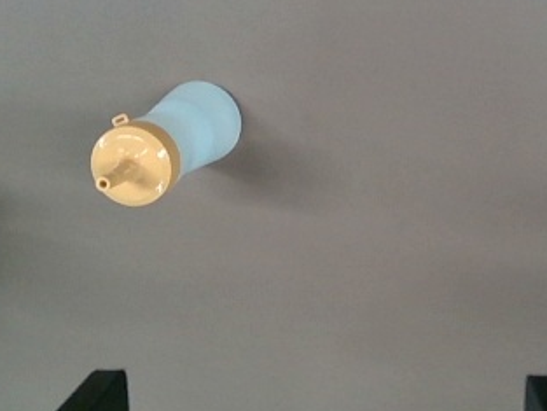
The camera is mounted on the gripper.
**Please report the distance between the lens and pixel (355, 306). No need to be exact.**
0.62 m

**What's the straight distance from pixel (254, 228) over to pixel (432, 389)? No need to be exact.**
0.23 m

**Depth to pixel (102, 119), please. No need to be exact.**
0.61 m

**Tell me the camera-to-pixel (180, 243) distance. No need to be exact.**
0.64 m

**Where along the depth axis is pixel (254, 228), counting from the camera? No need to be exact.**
0.62 m

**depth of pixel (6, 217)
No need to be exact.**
0.66 m

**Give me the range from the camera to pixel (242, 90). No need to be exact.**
0.58 m

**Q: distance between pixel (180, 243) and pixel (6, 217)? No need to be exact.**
0.16 m

